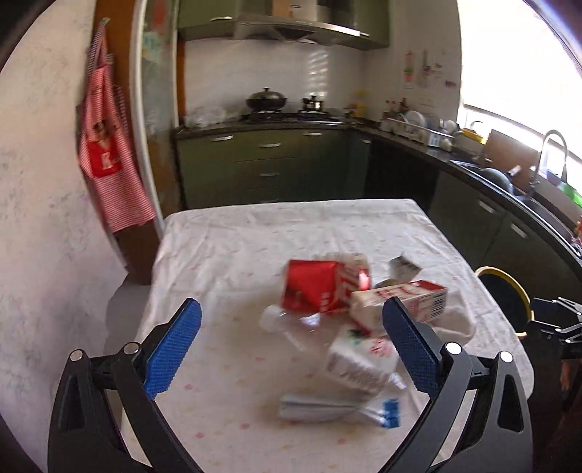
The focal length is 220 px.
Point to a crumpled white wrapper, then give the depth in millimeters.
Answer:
[327, 409], 160 millimeters

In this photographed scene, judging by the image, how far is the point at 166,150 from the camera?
111.1 centimetres

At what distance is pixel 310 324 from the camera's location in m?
0.268

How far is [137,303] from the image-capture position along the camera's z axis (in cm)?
104.2

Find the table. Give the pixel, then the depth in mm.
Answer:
(226, 247), 397 mm

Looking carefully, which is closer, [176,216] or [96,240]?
[176,216]

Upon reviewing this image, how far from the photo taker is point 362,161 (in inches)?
58.04

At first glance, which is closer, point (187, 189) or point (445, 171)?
point (445, 171)

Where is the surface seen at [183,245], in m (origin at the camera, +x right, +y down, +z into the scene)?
(-0.201, 0.010, 0.397)

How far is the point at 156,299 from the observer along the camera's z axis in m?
0.287

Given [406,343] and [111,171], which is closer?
[406,343]

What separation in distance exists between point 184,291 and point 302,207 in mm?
297

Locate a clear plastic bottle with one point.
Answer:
(287,324)

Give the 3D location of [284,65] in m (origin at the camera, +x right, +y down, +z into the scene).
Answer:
(-0.035, -1.537, 1.533)

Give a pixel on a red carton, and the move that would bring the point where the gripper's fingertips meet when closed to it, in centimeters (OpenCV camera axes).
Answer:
(320, 291), offset (3.8, 2.6, 12.5)

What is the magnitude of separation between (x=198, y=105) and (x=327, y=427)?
2.081 m

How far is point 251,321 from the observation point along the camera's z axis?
27.5 centimetres

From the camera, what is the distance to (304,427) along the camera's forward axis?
16.5cm

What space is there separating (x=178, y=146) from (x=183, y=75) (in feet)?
2.542

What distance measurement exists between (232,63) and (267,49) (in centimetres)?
33.7

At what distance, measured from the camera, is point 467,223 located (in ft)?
2.461
